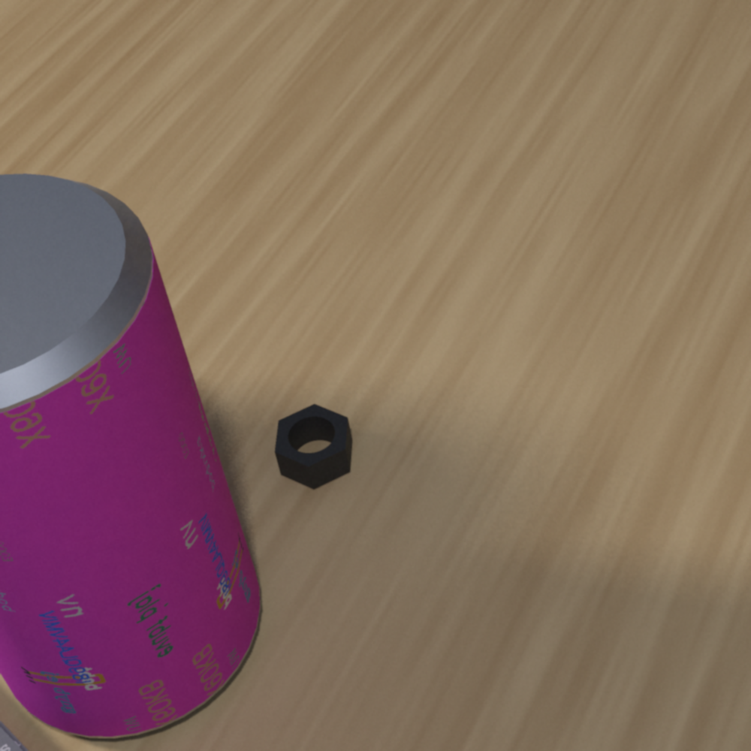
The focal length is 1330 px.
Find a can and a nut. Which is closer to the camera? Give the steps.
Can: pixel (107, 478), depth ≈ 25.2 cm
Nut: pixel (311, 430), depth ≈ 36.8 cm
Comparison: 25.2 < 36.8
Closer to the camera: can
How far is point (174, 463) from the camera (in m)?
0.267
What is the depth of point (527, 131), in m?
0.455
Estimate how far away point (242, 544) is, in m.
0.316
